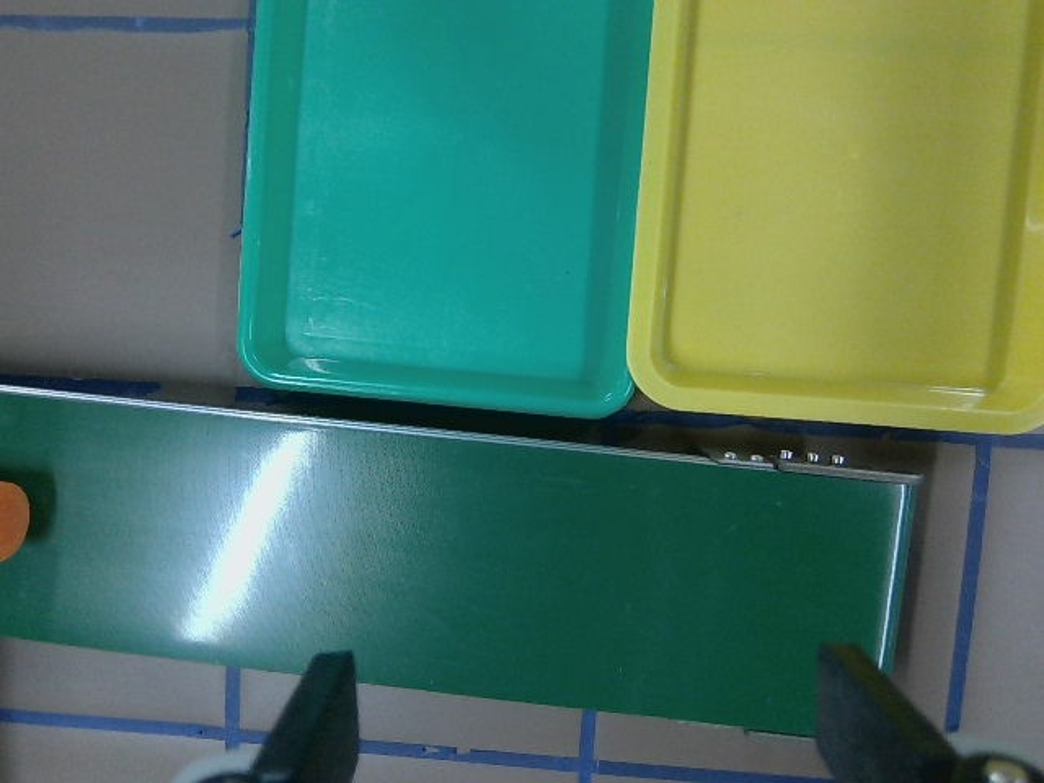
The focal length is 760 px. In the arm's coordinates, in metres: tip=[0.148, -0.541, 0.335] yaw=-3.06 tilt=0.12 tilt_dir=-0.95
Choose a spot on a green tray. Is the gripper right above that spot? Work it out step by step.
Green tray: at (444, 159)
Spot straight below the gripper: (577, 488)
Offset right in the picture: about -0.080 m
Offset up in the picture: about 0.204 m
Picture right, in the arm's axes = (cos(yaw), sin(yaw)) = (cos(-3.06), sin(-3.06)) = (-0.997, -0.082)
Picture up, in the arm's axes = (-sin(yaw), cos(yaw)) = (0.082, -0.997)
Move = offset right * picture right + offset up * picture up = -0.080 * (-0.997, -0.082) + 0.204 * (0.082, -0.997) = (0.096, -0.197) m
Target = tip + move = (0.148, -0.541) + (0.096, -0.197) = (0.244, -0.738) m
Distance to move = sqrt(0.096^2 + (-0.197)^2) = 0.219 m
Lined up (within 0.02 m)? 0.219 >= 0.02, so no
